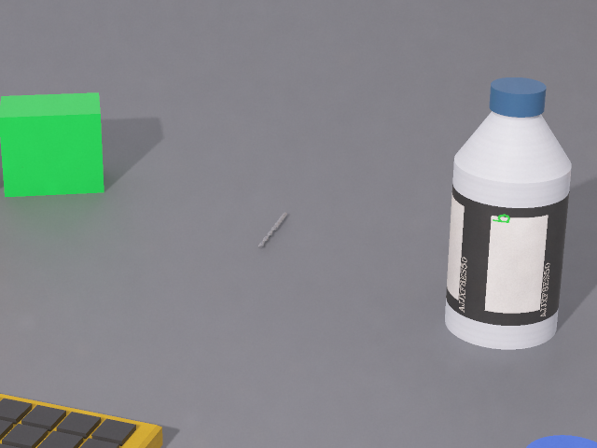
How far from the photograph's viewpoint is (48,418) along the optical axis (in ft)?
2.323

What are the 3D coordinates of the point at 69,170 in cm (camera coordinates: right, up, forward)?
(-16.0, 3.7, 101.0)

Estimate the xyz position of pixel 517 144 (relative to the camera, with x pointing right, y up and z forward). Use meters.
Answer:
(0.118, 0.043, 0.778)

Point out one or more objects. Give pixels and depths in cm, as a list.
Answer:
- bottle (507,224): 78.4 cm

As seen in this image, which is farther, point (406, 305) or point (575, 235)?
point (575, 235)

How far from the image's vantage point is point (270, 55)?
1.329 m

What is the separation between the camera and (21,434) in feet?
2.279

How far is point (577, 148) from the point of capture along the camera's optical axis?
1113 mm

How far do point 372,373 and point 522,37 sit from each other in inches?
26.83

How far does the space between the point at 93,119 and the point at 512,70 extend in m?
0.451

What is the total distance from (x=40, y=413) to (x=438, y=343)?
23.4 cm

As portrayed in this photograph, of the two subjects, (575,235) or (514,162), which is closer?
(514,162)

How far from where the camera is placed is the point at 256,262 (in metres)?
0.916

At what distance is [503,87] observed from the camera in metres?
0.783

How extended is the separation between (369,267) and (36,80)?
46.1 cm

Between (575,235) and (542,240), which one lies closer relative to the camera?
(542,240)

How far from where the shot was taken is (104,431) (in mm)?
698

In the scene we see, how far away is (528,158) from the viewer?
77.7 centimetres
